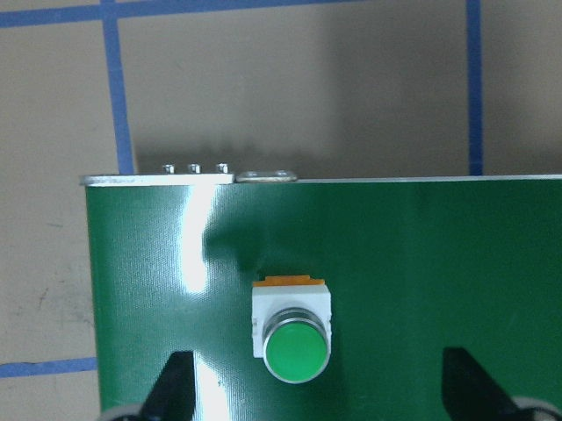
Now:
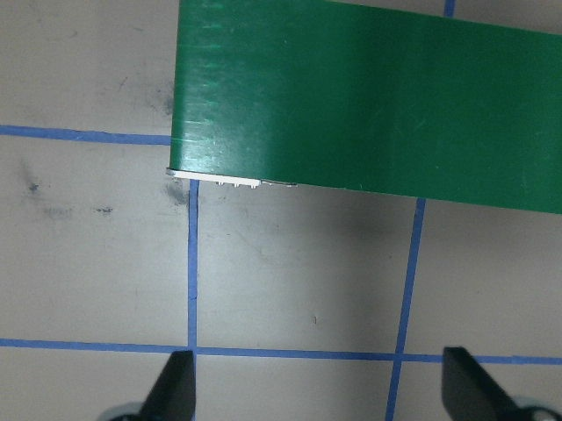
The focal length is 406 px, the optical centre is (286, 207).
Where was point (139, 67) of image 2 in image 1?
[62, 272]
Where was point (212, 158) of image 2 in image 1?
out of view
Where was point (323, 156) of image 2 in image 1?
[331, 402]
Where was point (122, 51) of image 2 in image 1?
[37, 255]
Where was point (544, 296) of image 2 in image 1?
out of view
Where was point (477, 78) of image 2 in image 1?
[545, 254]
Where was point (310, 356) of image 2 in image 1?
out of view
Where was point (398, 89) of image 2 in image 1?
[429, 289]
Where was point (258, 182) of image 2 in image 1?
out of view
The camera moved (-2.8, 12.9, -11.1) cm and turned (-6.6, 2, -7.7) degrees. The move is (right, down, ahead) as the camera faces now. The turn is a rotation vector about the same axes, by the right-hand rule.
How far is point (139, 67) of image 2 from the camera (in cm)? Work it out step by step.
In image 1: (62, 272)
Lens distortion: small
Corrected for the turn = (62, 272) rotated by (6.6, -2, 7.7) degrees = (41, 194)
Disparity in y = 194 - 67 = 127 px
Pixels from centre = 194 - 207 = -13 px
Depth = (focal length × move down - pixels from centre × move ahead) / disparity = (406 × 12.9 - (-13) × (-11.1)) / 127 = (5237.4 - 144.3) / 127 = 5093.1 / 127 = 40.1 cm
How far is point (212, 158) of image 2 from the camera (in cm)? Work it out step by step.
In image 1: out of view, so can't triangulate
Depth ≈ 34.8 cm
